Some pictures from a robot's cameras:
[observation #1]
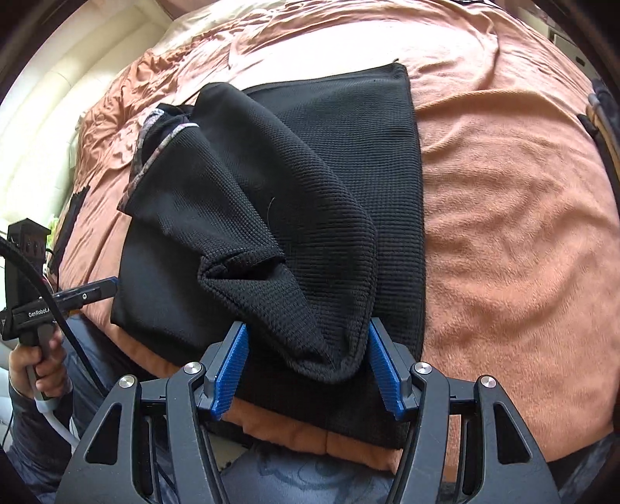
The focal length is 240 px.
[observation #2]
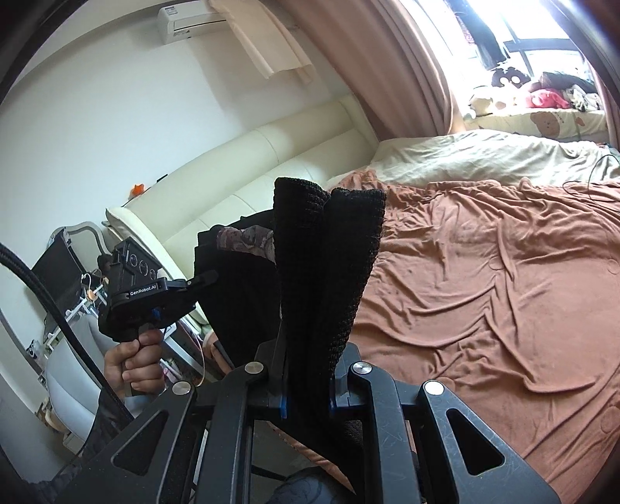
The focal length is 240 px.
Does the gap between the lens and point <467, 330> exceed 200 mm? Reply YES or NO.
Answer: YES.
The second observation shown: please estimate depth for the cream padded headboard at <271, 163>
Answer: 1357 mm.
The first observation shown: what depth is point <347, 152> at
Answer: 158 mm.
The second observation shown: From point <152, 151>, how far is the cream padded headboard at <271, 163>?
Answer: 715 mm.
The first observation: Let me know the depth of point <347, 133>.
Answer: 164 mm.
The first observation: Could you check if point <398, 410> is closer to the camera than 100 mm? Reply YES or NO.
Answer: YES.
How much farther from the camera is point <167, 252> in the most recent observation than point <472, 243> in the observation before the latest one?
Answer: 886 mm.
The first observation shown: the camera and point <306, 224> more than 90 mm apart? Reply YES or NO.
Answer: YES.
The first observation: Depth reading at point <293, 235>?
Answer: 141 mm.
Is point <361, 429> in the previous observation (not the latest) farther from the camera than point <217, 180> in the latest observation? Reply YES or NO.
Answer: NO.
